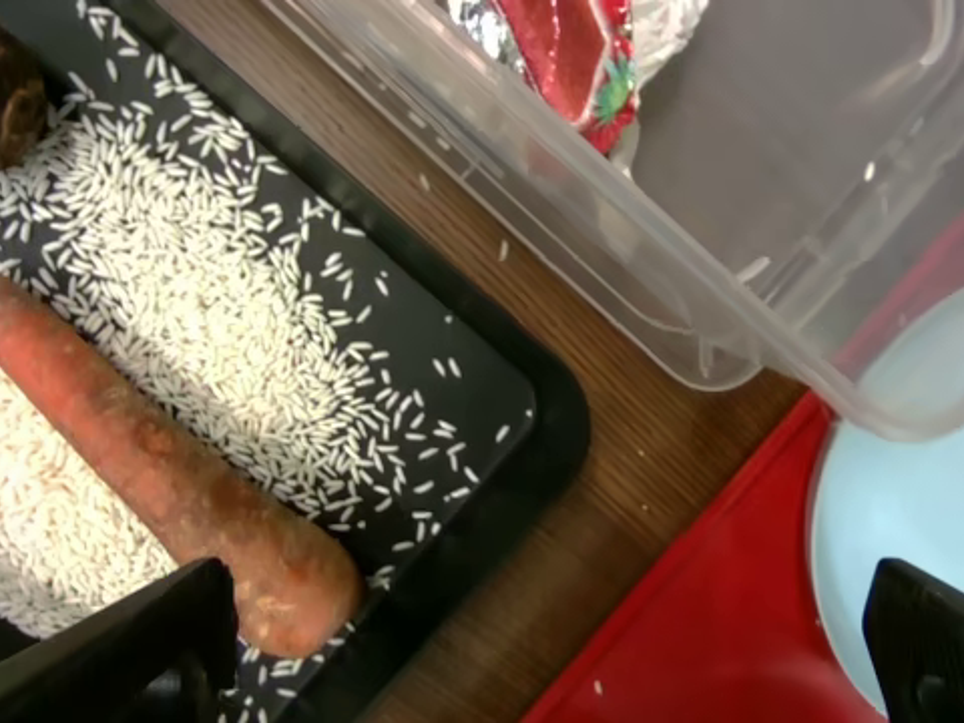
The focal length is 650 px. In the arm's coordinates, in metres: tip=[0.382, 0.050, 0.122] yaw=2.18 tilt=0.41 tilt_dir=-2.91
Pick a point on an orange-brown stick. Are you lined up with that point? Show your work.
Orange-brown stick: pixel (153, 472)
Spot straight below the gripper: (491, 434)
Error right in the image ≈ -0.097 m
Error up in the image ≈ -0.005 m
Image right, in the arm's axes = (cos(yaw), sin(yaw)) = (cos(2.18), sin(2.18)) = (-0.572, 0.820)
Image up, in the arm's axes = (-sin(yaw), cos(yaw)) = (-0.820, -0.572)
Move = error right × image right + error up × image up = -0.097 × (-0.572, 0.820) + (-0.005) × (-0.820, -0.572) = (0.060, -0.077) m
Goal = tip + move = (0.382, 0.050) + (0.060, -0.077) = (0.442, -0.027) m
Distance to move = √(0.060² + (-0.077)²) = 0.098 m
Lined up (within 0.02 m)? 0.098 ≥ 0.02, so no
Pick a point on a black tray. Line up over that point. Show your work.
Black tray: pixel (545, 432)
Spot straight below the gripper: (491, 434)
Error right in the image ≈ 0.019 m
Error up in the image ≈ 0.000 m
Image right, in the arm's axes = (cos(yaw), sin(yaw)) = (cos(2.18), sin(2.18)) = (-0.572, 0.820)
Image up, in the arm's axes = (-sin(yaw), cos(yaw)) = (-0.820, -0.572)
Move = error right × image right + error up × image up = 0.019 × (-0.572, 0.820) + 0.000 × (-0.820, -0.572) = (-0.011, 0.016) m
Goal = tip + move = (0.382, 0.050) + (-0.011, 0.016) = (0.371, 0.066) m
Distance to move = √((-0.011)² + 0.016²) = 0.019 m
Already lined up (within 0.02 m)? 0.019 < 0.02, so yes
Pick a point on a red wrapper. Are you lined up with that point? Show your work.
Red wrapper: pixel (585, 51)
Spot straight below the gripper: (491, 434)
Error right in the image ≈ 0.023 m
Error up in the image ≈ 0.113 m
Image right, in the arm's axes = (cos(yaw), sin(yaw)) = (cos(2.18), sin(2.18)) = (-0.572, 0.820)
Image up, in the arm's axes = (-sin(yaw), cos(yaw)) = (-0.820, -0.572)
Move = error right × image right + error up × image up = 0.023 × (-0.572, 0.820) + 0.113 × (-0.820, -0.572) = (-0.106, -0.046) m
Goal = tip + move = (0.382, 0.050) + (-0.106, -0.046) = (0.276, 0.004) m
Distance to move = √((-0.106)² + (-0.046)²) = 0.116 m
Lined up (within 0.02 m)? 0.116 ≥ 0.02, so no
